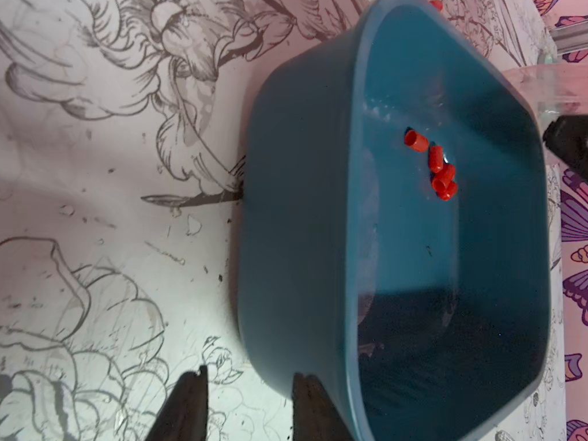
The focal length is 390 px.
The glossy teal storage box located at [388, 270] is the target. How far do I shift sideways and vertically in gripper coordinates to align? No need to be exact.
3 inches to the right, then 3 inches down.

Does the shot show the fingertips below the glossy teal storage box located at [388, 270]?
Yes.

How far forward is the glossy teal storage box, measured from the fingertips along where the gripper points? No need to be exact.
5 inches.

